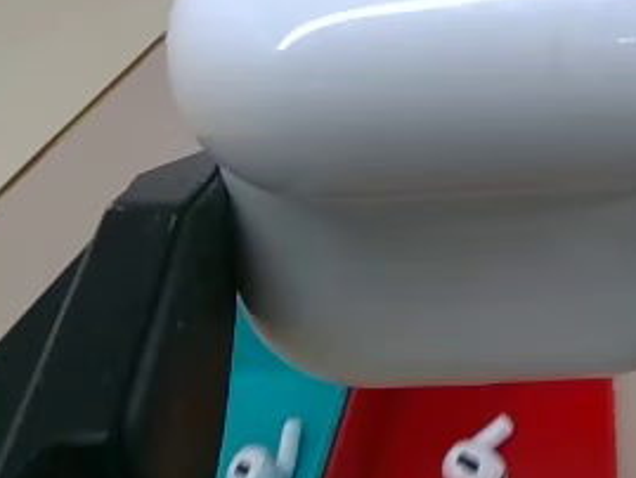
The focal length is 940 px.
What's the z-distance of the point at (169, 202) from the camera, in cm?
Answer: 8.3 centimetres or so.
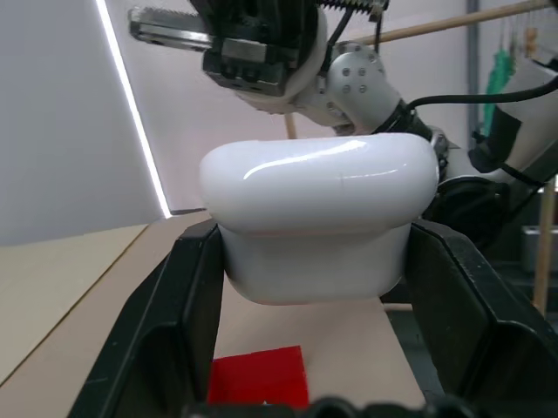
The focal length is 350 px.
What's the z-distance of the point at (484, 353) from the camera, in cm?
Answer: 6.1 centimetres or so.
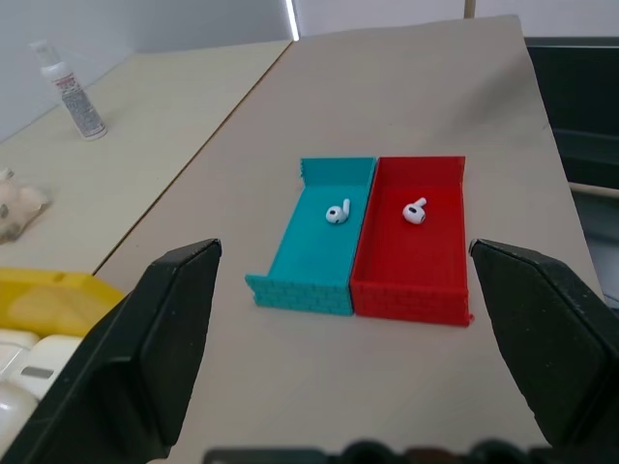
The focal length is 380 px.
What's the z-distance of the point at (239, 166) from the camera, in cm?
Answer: 40.8 centimetres or so.
